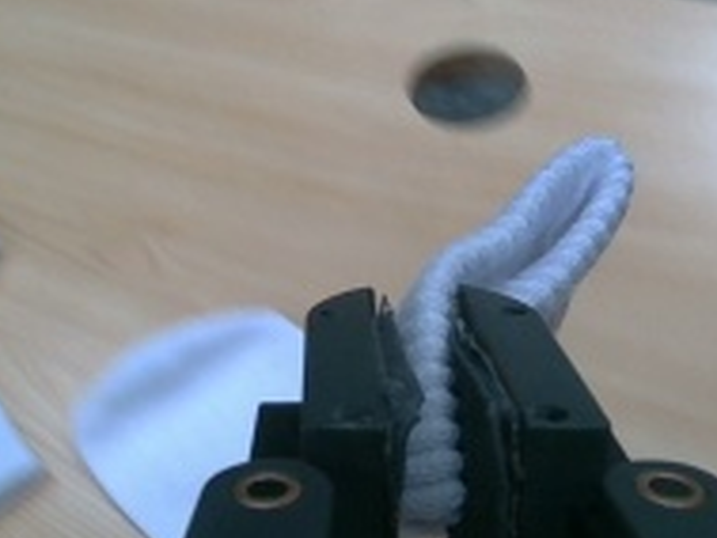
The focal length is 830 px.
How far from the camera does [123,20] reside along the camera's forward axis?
408 millimetres

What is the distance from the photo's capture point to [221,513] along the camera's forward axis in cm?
6.5

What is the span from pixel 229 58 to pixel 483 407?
1.074 feet

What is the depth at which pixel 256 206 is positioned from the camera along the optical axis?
327 millimetres

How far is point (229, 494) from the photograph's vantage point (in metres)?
0.07

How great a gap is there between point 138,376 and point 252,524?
23.3cm

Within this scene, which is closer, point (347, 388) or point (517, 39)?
point (347, 388)

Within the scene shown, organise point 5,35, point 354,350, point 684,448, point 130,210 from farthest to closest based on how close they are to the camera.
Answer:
point 5,35 → point 130,210 → point 684,448 → point 354,350

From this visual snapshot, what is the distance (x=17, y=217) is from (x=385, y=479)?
0.994 ft

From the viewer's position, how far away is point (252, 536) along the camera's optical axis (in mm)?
63

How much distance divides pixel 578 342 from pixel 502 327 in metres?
0.19

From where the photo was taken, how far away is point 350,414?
7.7 cm

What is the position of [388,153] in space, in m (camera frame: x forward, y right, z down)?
(0.336, 0.012, -0.046)

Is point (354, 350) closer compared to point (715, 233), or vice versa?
point (354, 350)

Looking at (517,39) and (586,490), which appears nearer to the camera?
(586,490)

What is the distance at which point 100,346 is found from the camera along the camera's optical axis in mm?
297

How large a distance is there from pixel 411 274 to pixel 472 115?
84 mm

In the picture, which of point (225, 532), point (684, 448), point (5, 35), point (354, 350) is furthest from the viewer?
point (5, 35)

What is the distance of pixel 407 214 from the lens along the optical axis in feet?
1.04

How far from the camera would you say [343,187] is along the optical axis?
328mm

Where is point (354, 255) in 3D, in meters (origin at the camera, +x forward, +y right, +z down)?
(0.308, -0.002, -0.005)

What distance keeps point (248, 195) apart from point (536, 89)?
0.419ft

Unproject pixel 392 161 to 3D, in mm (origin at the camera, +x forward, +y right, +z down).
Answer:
(333, 13, -43)
